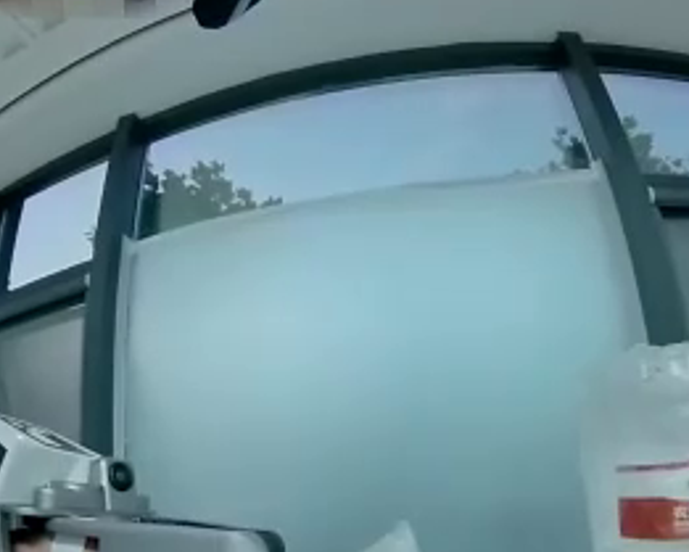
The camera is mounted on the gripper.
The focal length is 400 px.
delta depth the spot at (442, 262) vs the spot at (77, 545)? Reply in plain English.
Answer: From the camera, the spot at (442, 262) is more distant than the spot at (77, 545) by 1036mm.
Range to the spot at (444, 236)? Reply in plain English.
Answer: The distance between the lens and the spot at (444, 236) is 1200mm.
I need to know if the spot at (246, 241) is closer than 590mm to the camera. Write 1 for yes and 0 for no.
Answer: 0
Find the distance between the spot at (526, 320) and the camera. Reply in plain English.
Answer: The depth at the spot at (526, 320) is 1050mm.
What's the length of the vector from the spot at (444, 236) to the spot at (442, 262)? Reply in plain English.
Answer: The Euclidean distance from the spot at (444, 236) to the spot at (442, 262) measures 87mm.
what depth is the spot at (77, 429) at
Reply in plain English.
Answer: The estimated depth of the spot at (77, 429) from the camera is 1202mm.
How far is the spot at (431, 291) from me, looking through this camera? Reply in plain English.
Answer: The camera is separated from the spot at (431, 291) by 1137mm.
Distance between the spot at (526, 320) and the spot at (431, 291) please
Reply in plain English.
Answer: The segment joining the spot at (526, 320) and the spot at (431, 291) has a length of 280mm.
